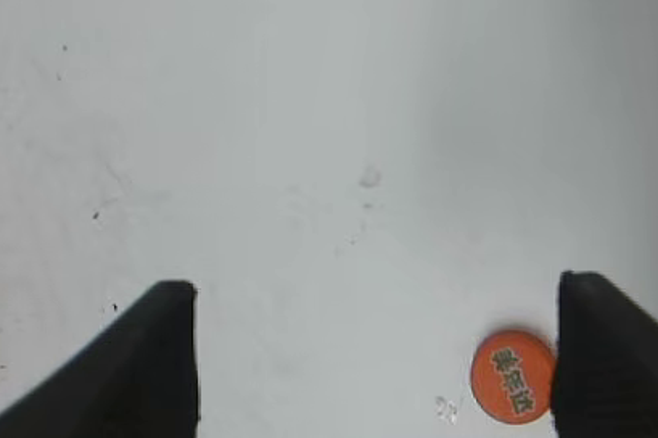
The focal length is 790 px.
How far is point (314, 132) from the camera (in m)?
0.286
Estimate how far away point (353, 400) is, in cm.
28.5
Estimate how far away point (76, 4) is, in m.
0.306
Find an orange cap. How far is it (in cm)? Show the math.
Pixel: (515, 363)
Edge pixels: (505, 423), (518, 329)
Apparent size = √((518 − 505)² + (423 − 329)²) = 95 px
Actual size ≈ 3.1 cm
Distance from the camera = focal length × actual size ÷ apparent size = 790 × 3.1 ÷ 95 = 25.8 cm
